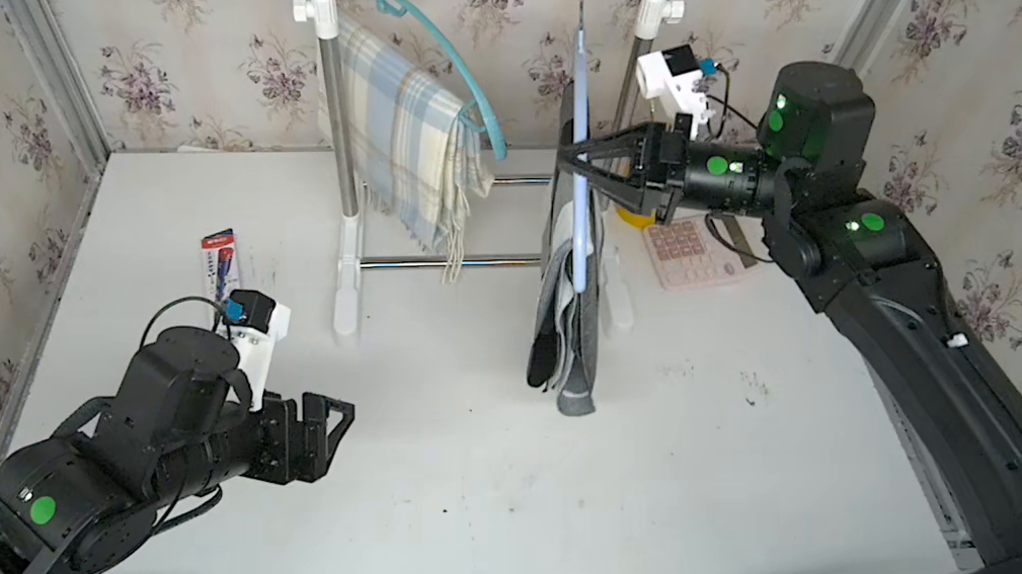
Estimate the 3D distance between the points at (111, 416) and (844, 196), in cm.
54.2
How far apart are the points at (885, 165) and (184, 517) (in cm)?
104.3
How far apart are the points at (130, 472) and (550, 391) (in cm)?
45.2
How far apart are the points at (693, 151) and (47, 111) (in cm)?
95.3
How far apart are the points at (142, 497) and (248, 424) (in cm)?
11.2
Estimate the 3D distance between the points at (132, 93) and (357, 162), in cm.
44.2
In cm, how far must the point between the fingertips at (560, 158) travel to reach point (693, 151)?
10.9
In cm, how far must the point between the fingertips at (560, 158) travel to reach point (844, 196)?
21.8
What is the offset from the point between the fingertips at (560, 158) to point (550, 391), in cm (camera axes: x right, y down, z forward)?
1.6, 23.6, 14.8
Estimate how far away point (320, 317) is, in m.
1.02
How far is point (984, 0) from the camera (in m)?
0.90
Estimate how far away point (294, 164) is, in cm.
122.7
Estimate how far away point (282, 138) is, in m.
1.24
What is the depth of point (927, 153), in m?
1.00
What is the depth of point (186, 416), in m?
0.48
